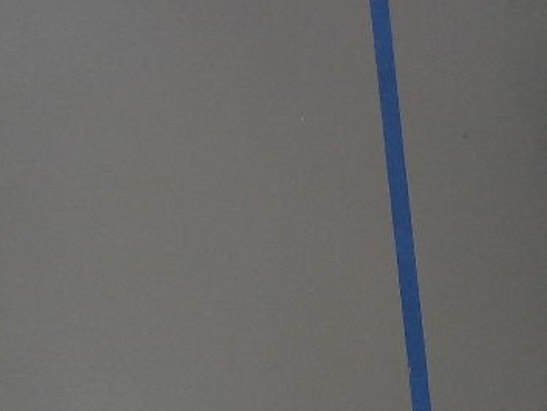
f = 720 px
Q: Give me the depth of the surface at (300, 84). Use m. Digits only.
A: 0.40
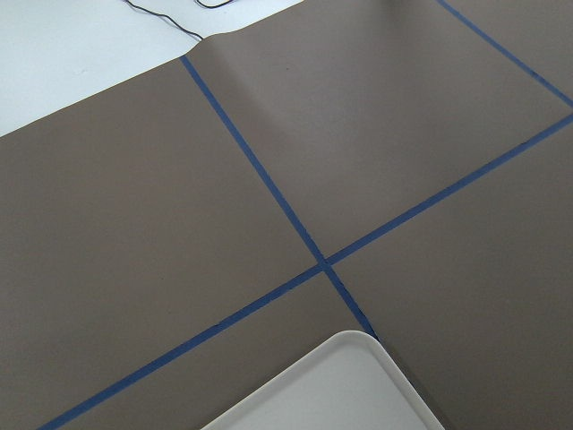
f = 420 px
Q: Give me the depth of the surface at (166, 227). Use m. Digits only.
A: 0.50
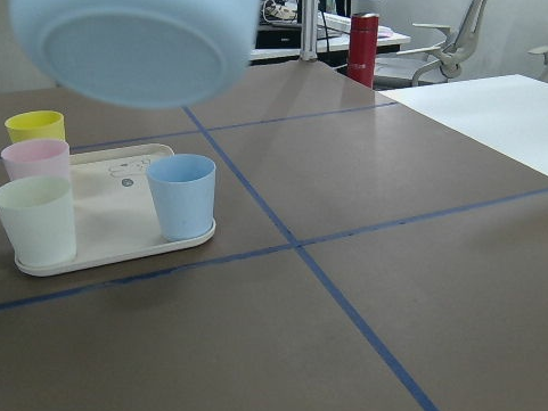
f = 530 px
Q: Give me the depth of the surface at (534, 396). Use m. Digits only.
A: 0.40
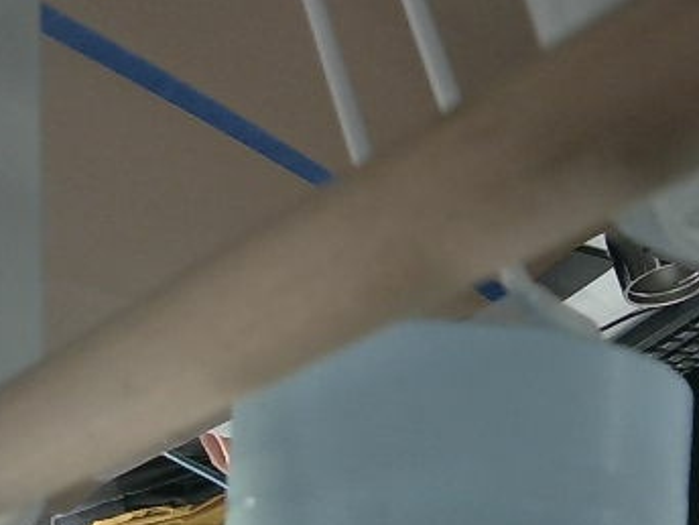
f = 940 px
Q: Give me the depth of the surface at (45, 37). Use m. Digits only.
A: 0.28
